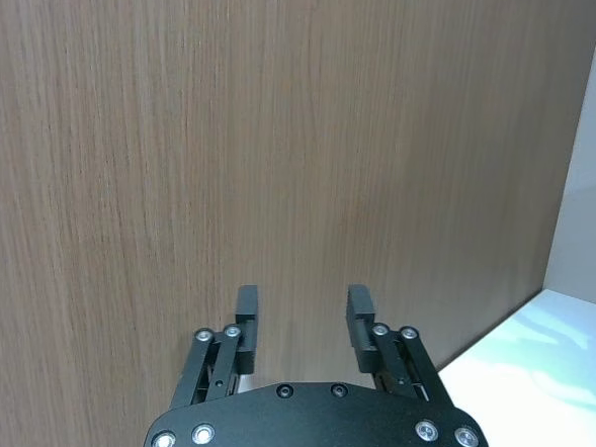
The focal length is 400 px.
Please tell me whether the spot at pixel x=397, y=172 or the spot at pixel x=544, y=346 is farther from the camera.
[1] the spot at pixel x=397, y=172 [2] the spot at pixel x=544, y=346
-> 2
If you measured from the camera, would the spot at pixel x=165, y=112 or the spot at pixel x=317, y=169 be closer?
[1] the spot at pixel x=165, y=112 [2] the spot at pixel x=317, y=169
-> 1
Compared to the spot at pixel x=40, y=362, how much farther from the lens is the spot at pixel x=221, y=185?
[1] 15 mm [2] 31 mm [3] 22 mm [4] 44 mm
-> 4
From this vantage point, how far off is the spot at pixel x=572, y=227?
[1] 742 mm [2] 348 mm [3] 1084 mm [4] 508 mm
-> 1
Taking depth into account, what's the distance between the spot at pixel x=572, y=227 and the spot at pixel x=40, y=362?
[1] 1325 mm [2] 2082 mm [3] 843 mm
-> 3
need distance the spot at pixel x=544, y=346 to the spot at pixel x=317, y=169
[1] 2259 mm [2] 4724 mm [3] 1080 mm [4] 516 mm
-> 4
